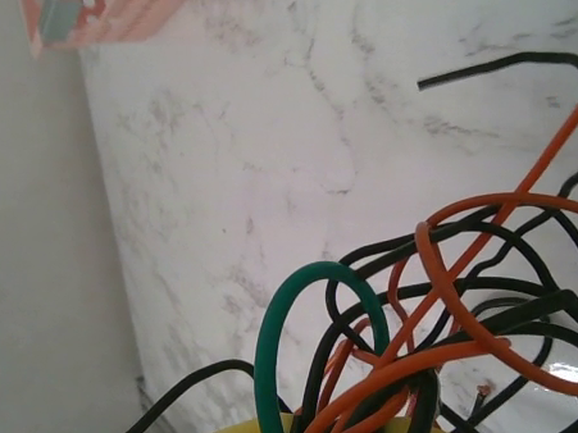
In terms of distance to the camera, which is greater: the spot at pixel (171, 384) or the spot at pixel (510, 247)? spot at pixel (171, 384)
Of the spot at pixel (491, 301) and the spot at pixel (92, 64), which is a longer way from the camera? spot at pixel (92, 64)
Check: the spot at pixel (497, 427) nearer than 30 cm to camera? yes
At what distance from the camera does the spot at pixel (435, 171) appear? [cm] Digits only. 17.1
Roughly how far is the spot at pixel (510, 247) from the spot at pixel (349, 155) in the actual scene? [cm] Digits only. 8.6
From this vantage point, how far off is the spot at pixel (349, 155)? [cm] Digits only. 21.3
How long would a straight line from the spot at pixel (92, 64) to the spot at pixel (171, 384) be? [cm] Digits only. 39.1
